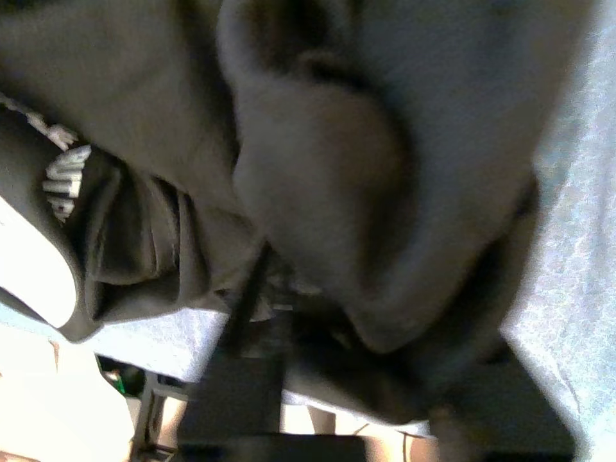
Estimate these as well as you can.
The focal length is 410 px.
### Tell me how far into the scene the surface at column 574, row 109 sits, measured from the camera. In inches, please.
5.5

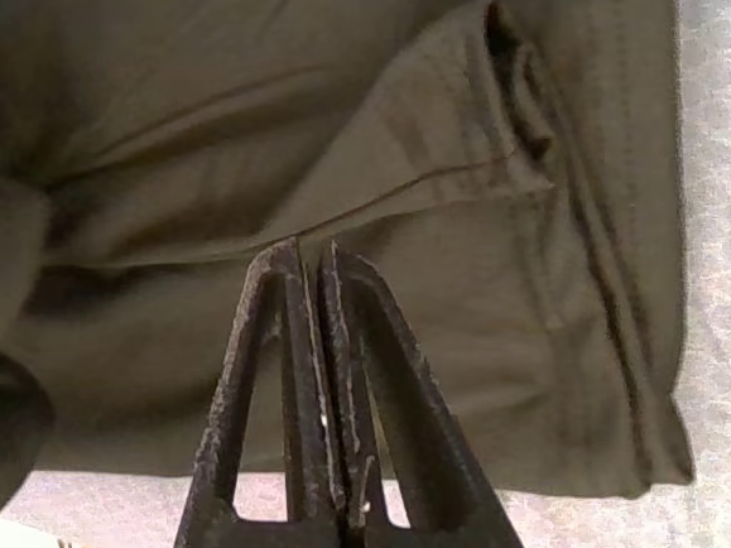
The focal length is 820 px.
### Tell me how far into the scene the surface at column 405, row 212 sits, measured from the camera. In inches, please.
8.6

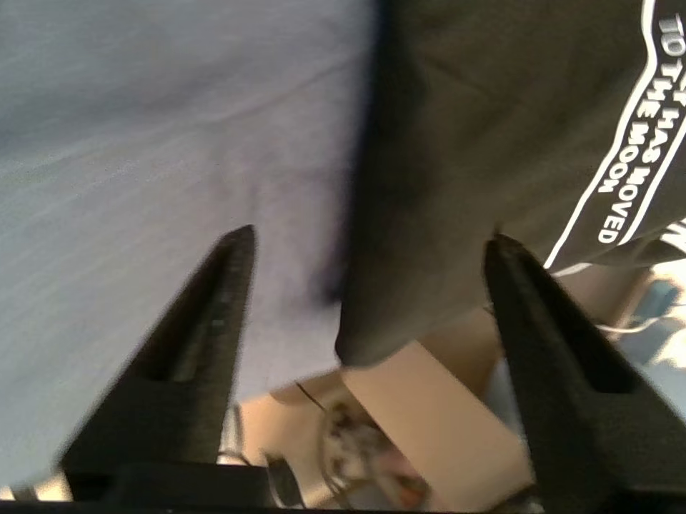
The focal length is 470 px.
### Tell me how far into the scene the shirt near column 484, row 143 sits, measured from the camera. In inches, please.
5.9

